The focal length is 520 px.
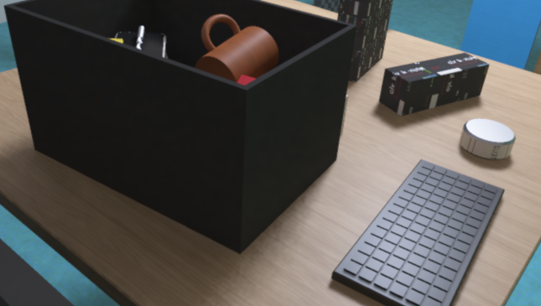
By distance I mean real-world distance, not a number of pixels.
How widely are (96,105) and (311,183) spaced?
1.027ft

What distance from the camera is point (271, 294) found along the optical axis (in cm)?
58.3

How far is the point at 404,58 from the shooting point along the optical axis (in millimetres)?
1206

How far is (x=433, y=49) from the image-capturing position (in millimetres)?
1265

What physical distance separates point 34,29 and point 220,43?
27.8cm

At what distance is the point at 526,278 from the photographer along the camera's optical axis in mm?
1816

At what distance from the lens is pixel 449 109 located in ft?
3.273

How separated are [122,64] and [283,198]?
0.263m

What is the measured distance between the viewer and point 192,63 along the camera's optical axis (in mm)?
892

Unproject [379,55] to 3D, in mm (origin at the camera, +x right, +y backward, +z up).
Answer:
(245, -1167, 219)

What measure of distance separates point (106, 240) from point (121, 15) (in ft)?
1.256

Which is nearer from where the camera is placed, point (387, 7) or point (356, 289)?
point (356, 289)

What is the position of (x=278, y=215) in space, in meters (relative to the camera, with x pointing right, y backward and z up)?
(0.011, -0.697, -0.084)

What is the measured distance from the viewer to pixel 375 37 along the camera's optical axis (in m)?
1.093

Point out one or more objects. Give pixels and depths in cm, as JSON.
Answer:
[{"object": "box", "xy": [367, 11], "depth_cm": 99.4}, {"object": "mug", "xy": [238, 51], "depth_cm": 67.1}, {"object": "can", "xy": [487, 139], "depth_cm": 83.6}]

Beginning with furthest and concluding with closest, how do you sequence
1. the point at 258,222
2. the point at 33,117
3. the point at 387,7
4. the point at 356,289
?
the point at 387,7 → the point at 33,117 → the point at 258,222 → the point at 356,289

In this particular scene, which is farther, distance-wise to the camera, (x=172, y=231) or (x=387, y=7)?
(x=387, y=7)

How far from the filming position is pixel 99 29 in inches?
31.98
